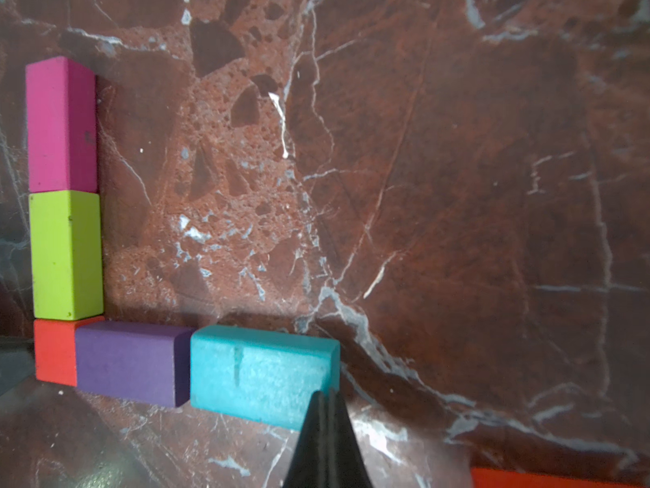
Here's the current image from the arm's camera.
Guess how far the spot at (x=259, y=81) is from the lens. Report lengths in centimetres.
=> Estimated at 11.8 centimeters.
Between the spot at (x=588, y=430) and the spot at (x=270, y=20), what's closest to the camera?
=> The spot at (x=588, y=430) sits closer.
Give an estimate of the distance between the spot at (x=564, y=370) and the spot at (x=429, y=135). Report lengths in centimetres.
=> About 8.6 centimeters.
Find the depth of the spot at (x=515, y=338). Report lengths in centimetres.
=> The spot at (x=515, y=338) sits about 9.3 centimeters away.
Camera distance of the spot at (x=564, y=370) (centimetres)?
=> Around 8.9 centimeters.
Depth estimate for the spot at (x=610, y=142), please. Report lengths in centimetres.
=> About 8.5 centimeters from the camera.
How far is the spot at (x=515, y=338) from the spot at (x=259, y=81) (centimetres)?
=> approx 13.6 centimeters
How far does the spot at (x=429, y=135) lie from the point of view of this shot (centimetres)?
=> Close to 10.0 centimeters.
